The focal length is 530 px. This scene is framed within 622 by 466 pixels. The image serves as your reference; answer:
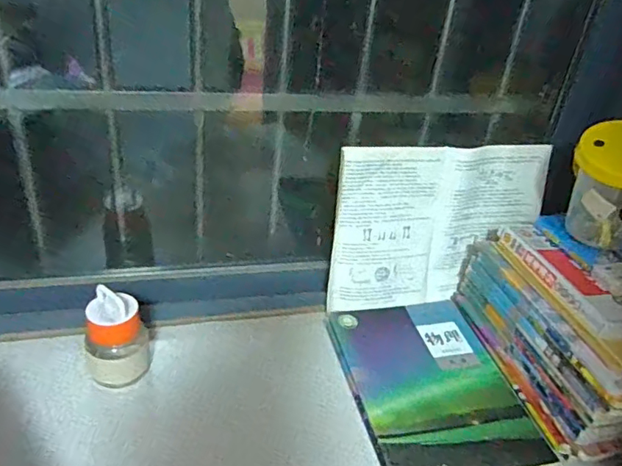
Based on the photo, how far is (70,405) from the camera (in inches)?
26.11

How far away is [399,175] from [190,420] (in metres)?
0.451

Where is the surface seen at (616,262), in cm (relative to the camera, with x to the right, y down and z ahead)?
(42.0, 4.0, 72.9)

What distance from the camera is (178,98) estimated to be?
2.426 feet

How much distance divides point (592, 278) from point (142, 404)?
619 mm

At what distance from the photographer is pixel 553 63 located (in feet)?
2.661

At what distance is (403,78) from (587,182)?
30.1 cm

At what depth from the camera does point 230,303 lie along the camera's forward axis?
2.760ft

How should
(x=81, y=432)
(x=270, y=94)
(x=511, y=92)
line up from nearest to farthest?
(x=81, y=432), (x=270, y=94), (x=511, y=92)

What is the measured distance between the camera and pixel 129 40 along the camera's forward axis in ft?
2.256

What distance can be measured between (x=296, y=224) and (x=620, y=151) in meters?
0.479

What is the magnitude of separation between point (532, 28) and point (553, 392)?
0.525 metres

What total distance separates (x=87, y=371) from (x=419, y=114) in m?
0.605

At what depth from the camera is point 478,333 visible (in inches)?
32.16

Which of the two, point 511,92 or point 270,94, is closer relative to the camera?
point 270,94

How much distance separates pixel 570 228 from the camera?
77.5 centimetres

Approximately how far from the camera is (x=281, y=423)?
2.181ft

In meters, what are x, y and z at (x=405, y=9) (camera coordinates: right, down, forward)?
(0.132, -0.311, 0.739)

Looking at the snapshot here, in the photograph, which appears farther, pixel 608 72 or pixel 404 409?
pixel 608 72

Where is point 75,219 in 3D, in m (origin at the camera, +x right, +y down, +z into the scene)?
(-0.364, -0.021, 0.819)

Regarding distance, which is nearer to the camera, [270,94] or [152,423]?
[152,423]

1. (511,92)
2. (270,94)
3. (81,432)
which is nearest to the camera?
(81,432)

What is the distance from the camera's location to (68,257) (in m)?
0.843
